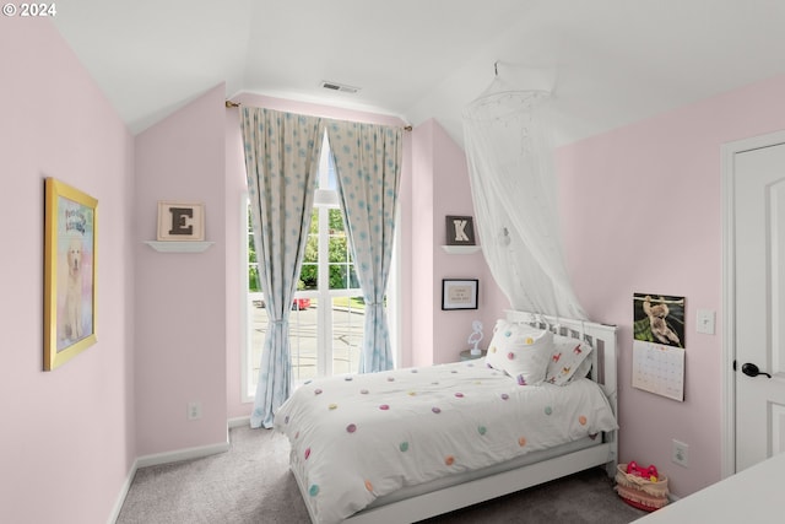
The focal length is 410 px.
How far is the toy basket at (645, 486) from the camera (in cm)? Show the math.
Edges: (614, 487), (668, 487)
Actual size: about 32.2 cm
Size in pixels = 668 - 614 = 54 px
Depth = focal length * actual size / size in pixels = 410 * 32.2 / 54 = 244.5 cm
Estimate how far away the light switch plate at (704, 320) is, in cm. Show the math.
Edges: (706, 309), (706, 334)
Actual size: about 14.2 cm
Size in pixels = 334 - 309 = 25 px
Depth = focal length * actual size / size in pixels = 410 * 14.2 / 25 = 232.9 cm
